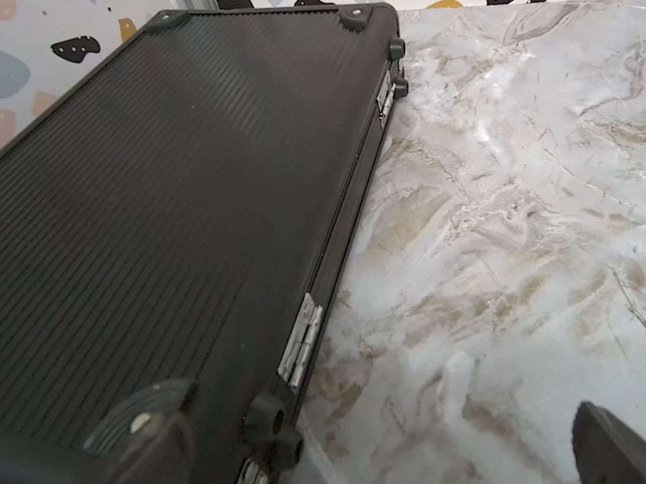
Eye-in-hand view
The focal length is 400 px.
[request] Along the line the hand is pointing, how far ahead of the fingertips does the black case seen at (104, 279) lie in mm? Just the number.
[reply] 69
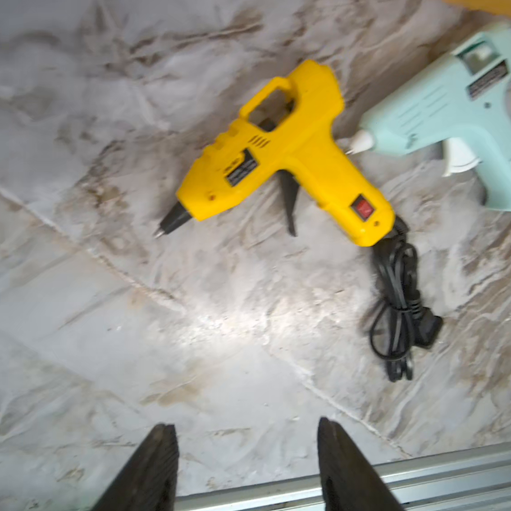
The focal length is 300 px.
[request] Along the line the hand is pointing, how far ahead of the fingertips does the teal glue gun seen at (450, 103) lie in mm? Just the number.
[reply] 134
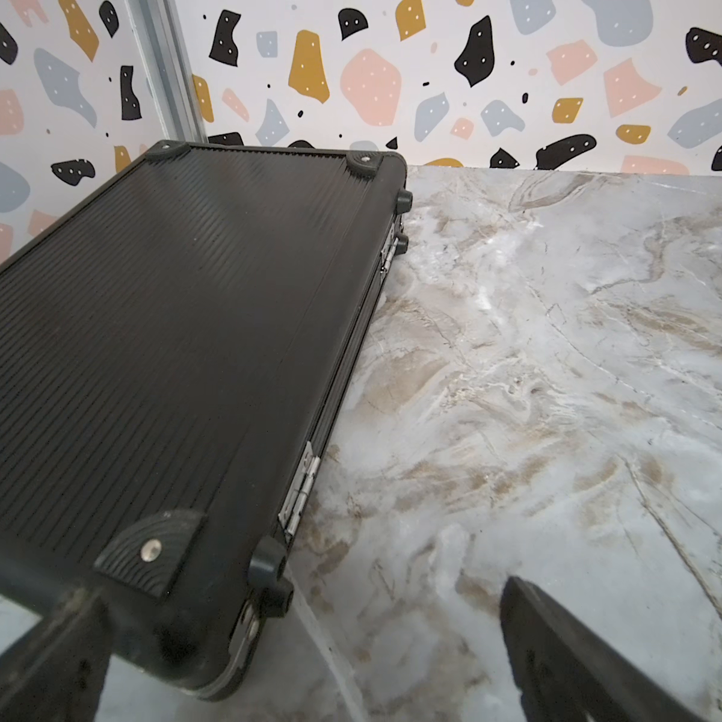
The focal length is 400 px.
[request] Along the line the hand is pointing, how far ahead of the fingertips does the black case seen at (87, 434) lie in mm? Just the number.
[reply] 65
